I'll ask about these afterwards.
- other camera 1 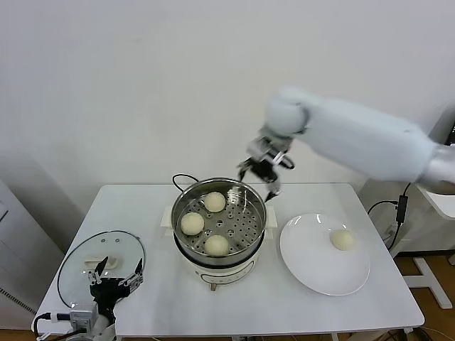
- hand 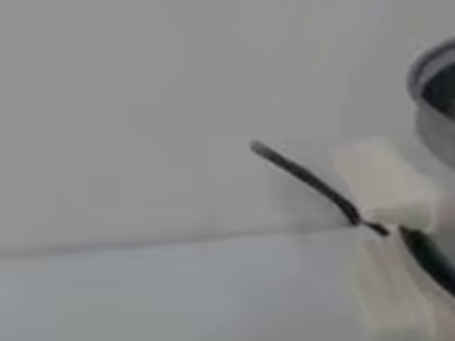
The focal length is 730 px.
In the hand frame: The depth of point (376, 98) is sixty-seven centimetres.
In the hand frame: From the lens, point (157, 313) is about fifty-nine centimetres away.
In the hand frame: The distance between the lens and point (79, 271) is sixty-five centimetres.
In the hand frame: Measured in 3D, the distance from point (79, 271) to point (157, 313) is ten centimetres.
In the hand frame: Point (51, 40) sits sixty-two centimetres from the camera.
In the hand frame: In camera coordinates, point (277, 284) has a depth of sixty-two centimetres.
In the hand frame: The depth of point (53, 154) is sixty-five centimetres.
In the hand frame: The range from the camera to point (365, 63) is sixty-five centimetres.
